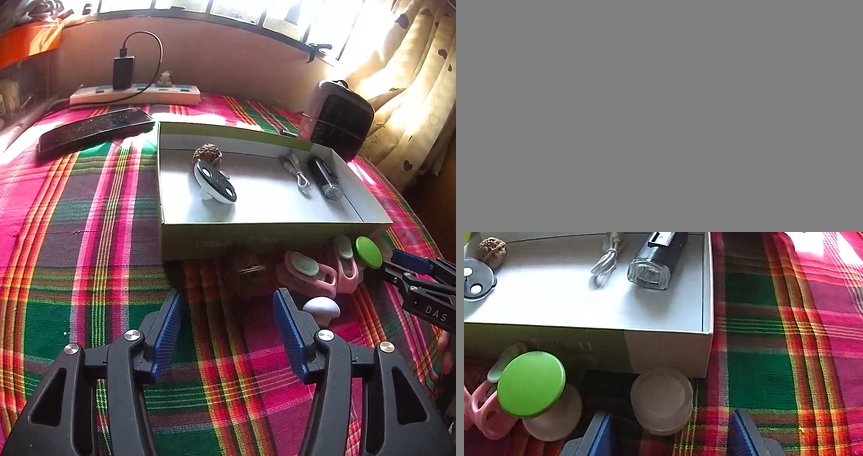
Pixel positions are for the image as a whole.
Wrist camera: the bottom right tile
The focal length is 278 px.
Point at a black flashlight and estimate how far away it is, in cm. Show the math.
Location: (656, 255)
Endpoints: (641, 246), (677, 261)
Span in pixels = sqrt((677 - 641)**2 + (261 - 246)**2) = 39 px
Physical span ~ 2.6 cm
Distance from the camera = focal length * physical span / span in pixels = 278 * 2.6 / 39 = 18.5 cm
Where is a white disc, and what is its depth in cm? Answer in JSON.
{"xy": [557, 419], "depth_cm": 11.8}
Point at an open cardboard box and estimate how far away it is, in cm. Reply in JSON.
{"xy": [663, 354], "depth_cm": 12.4}
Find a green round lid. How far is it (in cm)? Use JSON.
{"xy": [531, 385], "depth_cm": 10.4}
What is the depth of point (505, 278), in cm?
19.9
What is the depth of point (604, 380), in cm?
14.0
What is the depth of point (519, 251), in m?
0.22
